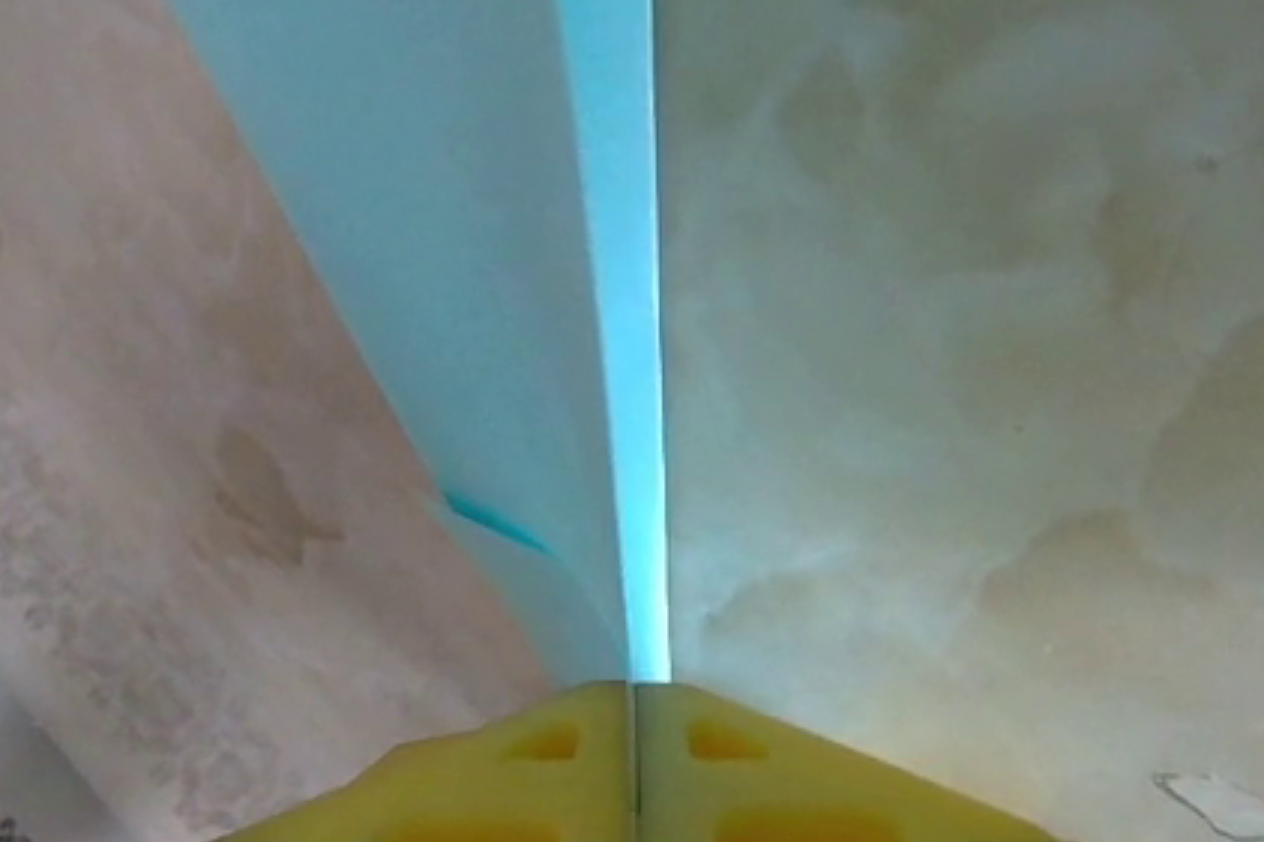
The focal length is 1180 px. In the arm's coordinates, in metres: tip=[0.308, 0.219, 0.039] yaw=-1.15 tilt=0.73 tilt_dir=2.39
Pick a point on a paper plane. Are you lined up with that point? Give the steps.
Paper plane: pixel (387, 16)
Where the gripper would land if it went straight down: (829, 518)
Gap right in the image ≈ -0.052 m
Gap up in the image ≈ 0.036 m
Image right, in the arm's axes = (cos(yaw), sin(yaw)) = (cos(-1.15), sin(-1.15)) = (0.408, -0.913)
Image up, in the arm's axes = (-sin(yaw), cos(yaw)) = (0.913, 0.408)
Move = gap right · image right + gap up · image up = -0.052 · (0.408, -0.913) + 0.036 · (0.913, 0.408) = (0.012, 0.062) m
Target = tip + move = (0.308, 0.219) + (0.012, 0.062) = (0.320, 0.281) m
Distance to move = √(0.012² + 0.062²) = 0.063 m
Lined up (within 0.02 m)? 0.063 ≥ 0.02, so no
